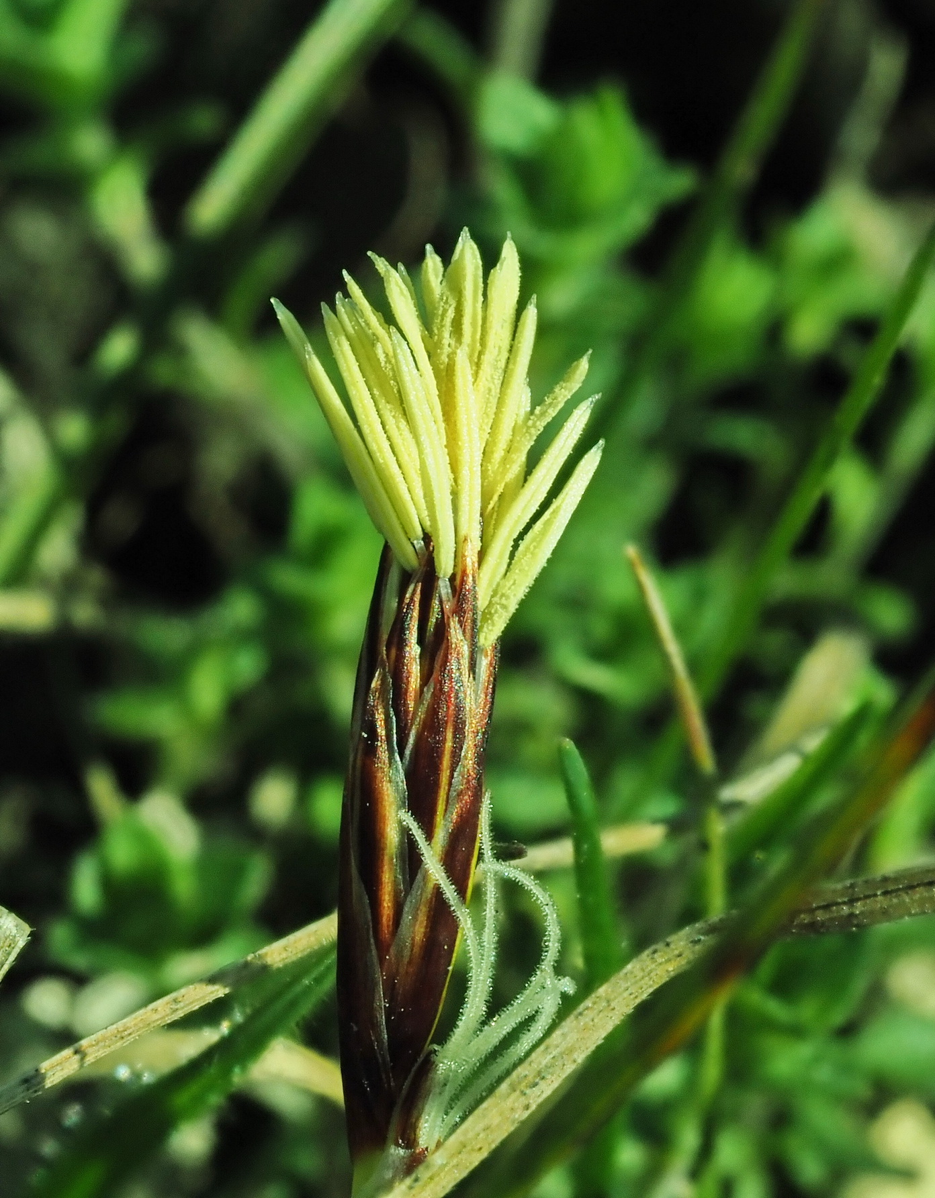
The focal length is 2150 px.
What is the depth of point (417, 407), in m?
0.04
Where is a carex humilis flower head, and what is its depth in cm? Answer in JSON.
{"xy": [433, 662], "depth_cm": 3.6}
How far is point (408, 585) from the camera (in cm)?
3.6
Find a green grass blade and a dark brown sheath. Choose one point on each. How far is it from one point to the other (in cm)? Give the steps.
Green grass blade: at (590, 872), depth ≈ 4.2 cm
Dark brown sheath: at (381, 854), depth ≈ 3.6 cm
Gap in the image plane ≈ 0.4 cm
Depth gap = 4.2 − 3.6 = 0.6 cm
Distance = √(gap in the image plane² + depth gap²) = √(0.4² + 0.6²) = 0.7 cm
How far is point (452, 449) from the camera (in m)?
0.04
